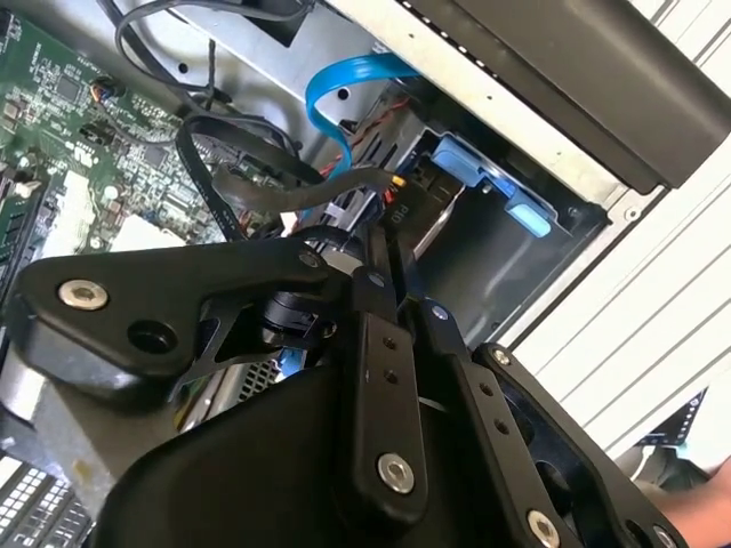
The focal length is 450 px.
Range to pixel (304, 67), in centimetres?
roughly 19.3 centimetres

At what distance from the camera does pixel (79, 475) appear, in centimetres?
roughly 6.5 centimetres

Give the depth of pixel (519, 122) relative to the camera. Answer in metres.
roughly 0.135 metres

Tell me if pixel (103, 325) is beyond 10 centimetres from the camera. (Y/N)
N

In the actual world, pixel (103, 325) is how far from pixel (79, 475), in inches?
roughly 0.9 inches

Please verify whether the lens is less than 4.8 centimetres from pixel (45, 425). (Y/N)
N

